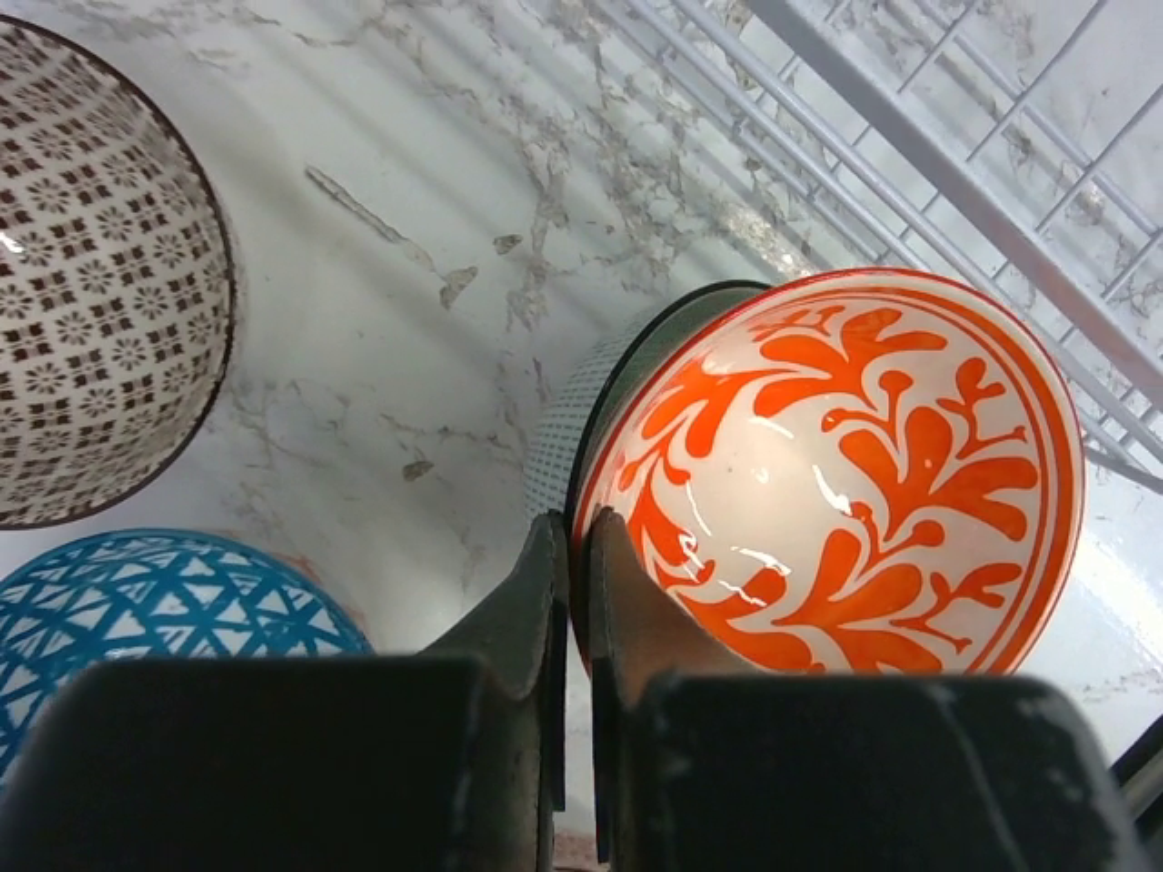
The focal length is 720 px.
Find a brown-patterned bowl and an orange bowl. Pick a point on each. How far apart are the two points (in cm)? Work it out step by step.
Brown-patterned bowl: at (119, 282), depth ≈ 21.0 cm
Orange bowl: at (845, 473), depth ≈ 18.3 cm
Offset in the image plane ≈ 21.3 cm
Depth offset = 21.0 - 18.3 = 2.7 cm
Total distance = sqrt(offset in the image plane^2 + depth offset^2) = sqrt(21.3^2 + 2.7^2) = 21.5 cm
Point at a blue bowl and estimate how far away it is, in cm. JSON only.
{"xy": [75, 618], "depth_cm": 20.8}
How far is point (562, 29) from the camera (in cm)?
21.7
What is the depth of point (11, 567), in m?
0.232
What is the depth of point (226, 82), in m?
0.213
